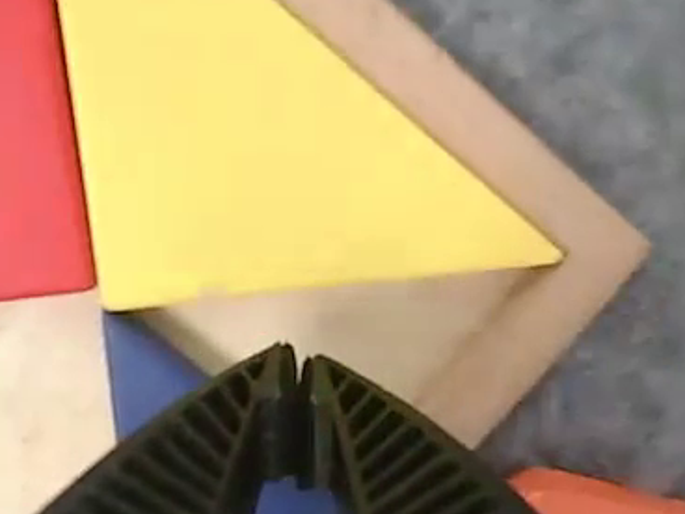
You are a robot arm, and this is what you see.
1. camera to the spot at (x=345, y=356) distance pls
Maybe 13.5 centimetres.
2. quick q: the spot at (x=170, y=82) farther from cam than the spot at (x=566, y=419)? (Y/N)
N
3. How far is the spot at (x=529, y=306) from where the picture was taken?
Depth: 13.6 centimetres.
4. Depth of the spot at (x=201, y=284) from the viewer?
The spot at (x=201, y=284) sits about 12.3 centimetres away.
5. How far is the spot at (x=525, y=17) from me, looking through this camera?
Maybe 12.8 centimetres.
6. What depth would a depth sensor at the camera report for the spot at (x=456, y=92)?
12.5 centimetres or so.
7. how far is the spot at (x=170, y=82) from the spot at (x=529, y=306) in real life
Roughly 6.6 centimetres in a straight line.
